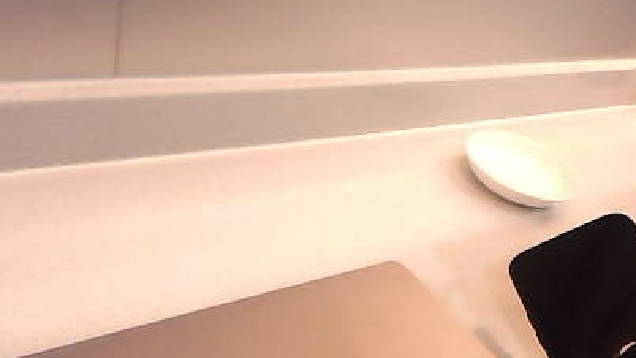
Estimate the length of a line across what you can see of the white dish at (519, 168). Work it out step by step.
Physical size: about 9.8 cm
Opposite edges: (467, 139), (566, 199)
Apparent size = sqrt((566 - 467)^2 + (199 - 139)^2) = 116 px
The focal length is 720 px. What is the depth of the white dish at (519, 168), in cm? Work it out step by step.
Distance from the camera = focal length * physical size / apparent size = 720 * 9.8 / 116 = 60.8 cm
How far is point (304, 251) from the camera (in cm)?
46.7
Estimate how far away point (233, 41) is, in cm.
49.8
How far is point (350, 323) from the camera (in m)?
0.389
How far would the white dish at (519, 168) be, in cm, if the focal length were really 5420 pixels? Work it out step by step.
Distance from the camera = focal length * physical size / apparent size = 5420 * 9.8 / 116 = 457.9 cm
